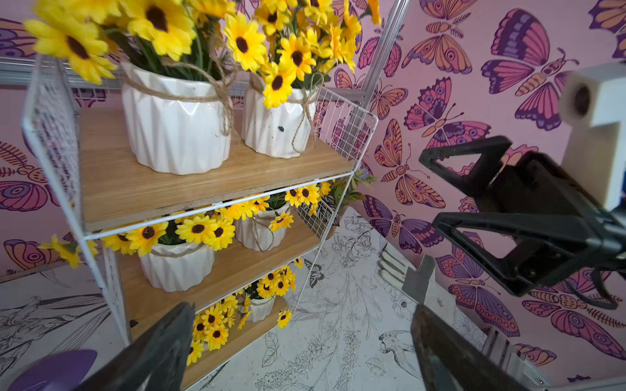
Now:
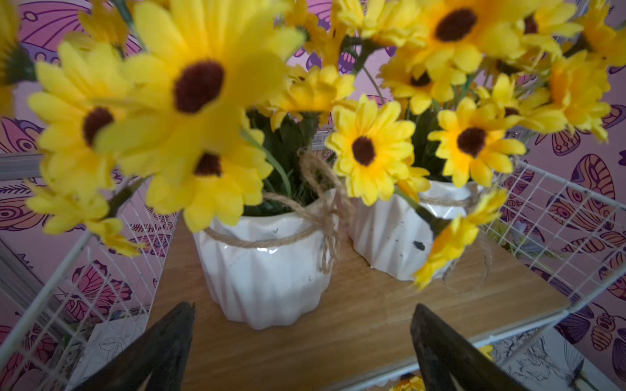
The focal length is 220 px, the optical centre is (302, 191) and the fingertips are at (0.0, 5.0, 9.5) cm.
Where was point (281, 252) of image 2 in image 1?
[198, 107]
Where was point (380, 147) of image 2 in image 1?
[250, 45]
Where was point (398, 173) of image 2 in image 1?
[259, 60]
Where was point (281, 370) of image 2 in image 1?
[201, 188]
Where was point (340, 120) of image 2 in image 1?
[229, 21]
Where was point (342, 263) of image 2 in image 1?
[238, 150]
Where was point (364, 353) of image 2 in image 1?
[251, 182]
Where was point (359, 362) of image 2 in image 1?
[247, 184]
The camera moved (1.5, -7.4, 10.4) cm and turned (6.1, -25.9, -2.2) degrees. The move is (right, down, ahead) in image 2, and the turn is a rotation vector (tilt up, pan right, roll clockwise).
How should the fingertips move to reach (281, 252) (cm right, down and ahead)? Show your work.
In image 1: (198, 107)
Lens distortion: small, but non-square pixels can throw off triangulation
Estimated depth: about 10.5 cm
Right of the camera: about -1.0 cm
Down from the camera: about 2.7 cm
Offset = (right, down, depth) - fingertips = (-1.0, 2.7, 10.5) - (0.0, 5.0, 9.5) = (-1.0, -2.3, 1.0) cm
Between the fingers? no
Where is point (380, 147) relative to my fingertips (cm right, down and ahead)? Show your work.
In image 1: (250, 45)
Lens distortion: small, but non-square pixels can throw off triangulation
Estimated depth: about 9.9 cm
Right of the camera: about 3.5 cm
Down from the camera: about -1.8 cm
Offset = (right, down, depth) - fingertips = (3.5, -1.8, 9.9) - (0.0, 5.0, 9.5) = (3.5, -6.8, 0.4) cm
Between the fingers? no
